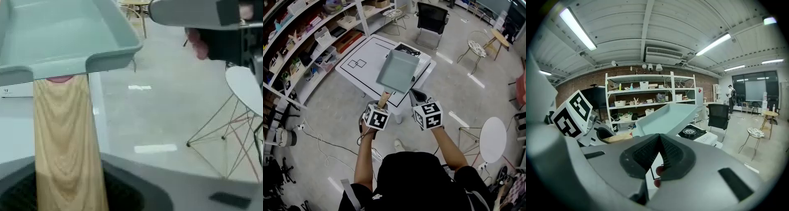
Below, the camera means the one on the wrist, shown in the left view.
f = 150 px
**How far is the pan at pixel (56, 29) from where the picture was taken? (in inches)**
That's 5.5 in.

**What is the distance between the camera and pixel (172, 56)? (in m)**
It's roughly 2.639 m from the lens.

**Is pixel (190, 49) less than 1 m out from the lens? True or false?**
false

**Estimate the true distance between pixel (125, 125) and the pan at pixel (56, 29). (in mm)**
It's about 1437 mm.

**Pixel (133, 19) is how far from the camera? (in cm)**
Looks like 391.3 cm.

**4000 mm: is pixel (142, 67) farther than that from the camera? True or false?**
false

